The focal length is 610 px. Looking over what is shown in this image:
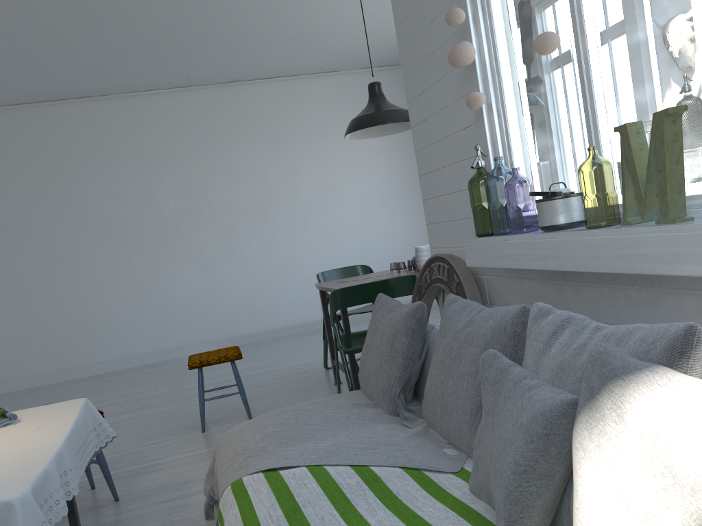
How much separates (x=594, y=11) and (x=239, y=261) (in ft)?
23.1

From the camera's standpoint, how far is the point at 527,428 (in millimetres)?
1424

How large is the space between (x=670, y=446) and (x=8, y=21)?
6.16m

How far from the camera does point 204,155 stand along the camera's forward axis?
8.48 metres

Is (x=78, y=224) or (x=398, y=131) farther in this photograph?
(x=78, y=224)

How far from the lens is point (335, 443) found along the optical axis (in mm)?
2354

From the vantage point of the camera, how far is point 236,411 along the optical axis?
513 cm

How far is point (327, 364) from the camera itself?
613cm

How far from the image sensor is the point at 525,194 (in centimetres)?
986

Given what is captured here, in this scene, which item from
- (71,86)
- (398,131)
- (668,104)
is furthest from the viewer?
(71,86)

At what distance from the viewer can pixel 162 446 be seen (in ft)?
14.8

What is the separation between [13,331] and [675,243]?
831cm

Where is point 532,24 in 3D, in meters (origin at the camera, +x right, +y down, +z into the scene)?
(0.72, -1.00, 2.42)

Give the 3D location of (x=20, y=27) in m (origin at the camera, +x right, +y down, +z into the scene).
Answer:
(-3.01, -2.25, 5.54)

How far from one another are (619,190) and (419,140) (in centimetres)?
165

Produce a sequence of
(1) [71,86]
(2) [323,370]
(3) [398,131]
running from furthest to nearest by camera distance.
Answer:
(1) [71,86], (2) [323,370], (3) [398,131]

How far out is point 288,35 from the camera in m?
6.99

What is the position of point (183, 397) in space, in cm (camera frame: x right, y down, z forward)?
(-165, 122, 599)

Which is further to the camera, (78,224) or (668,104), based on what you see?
(78,224)

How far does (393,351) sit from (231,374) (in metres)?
4.35

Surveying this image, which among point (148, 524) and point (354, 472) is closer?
point (354, 472)

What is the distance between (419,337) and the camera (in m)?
2.64

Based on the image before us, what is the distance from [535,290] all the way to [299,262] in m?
6.41
